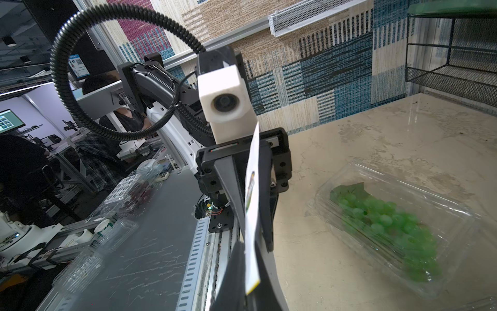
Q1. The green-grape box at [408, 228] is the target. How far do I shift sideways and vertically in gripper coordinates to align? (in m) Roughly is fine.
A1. right 0.27, then down 0.14

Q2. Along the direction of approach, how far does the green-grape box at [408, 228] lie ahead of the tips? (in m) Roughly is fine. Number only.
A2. 0.15

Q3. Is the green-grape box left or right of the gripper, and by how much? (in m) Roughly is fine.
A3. right 0.27

